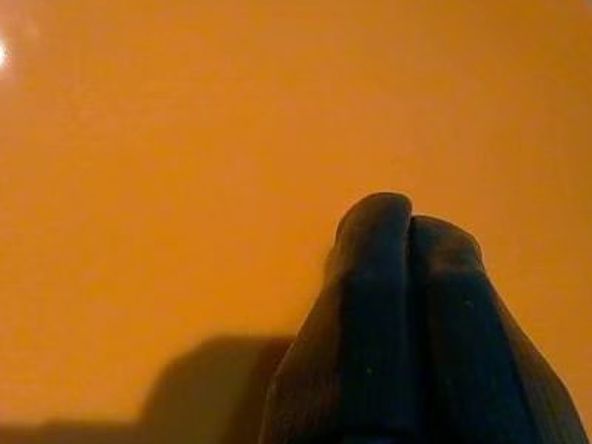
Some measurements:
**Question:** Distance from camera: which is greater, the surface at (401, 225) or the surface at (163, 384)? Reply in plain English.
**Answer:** It's the surface at (163, 384).

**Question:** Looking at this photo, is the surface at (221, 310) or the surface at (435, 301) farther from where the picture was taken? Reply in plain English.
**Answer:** The surface at (221, 310) sits farther back.

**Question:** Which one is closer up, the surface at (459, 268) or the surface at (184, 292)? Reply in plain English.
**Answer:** The surface at (459, 268) is the nearer one.

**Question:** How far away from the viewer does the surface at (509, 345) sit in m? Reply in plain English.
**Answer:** I'd estimate 0.064 meters.

